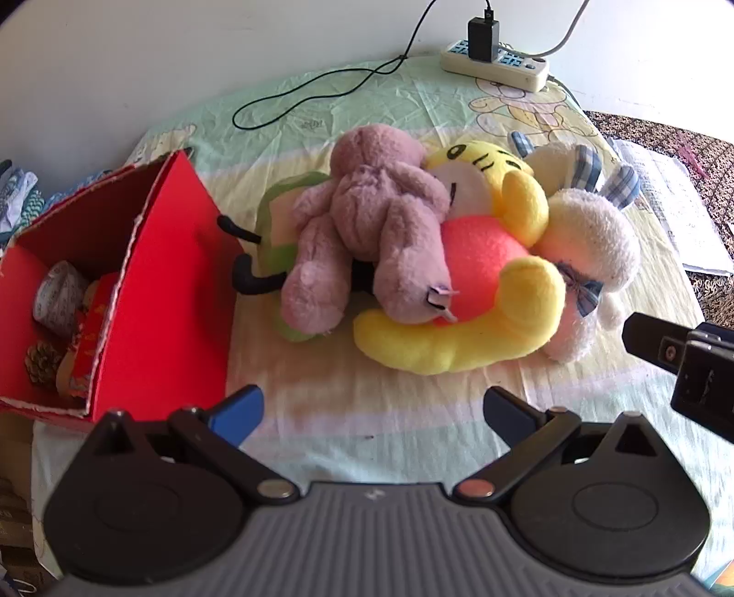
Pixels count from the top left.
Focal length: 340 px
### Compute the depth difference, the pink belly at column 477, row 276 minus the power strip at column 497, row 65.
-20.5cm.

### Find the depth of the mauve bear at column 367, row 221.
18.6cm.

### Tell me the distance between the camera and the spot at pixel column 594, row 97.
52.7cm.

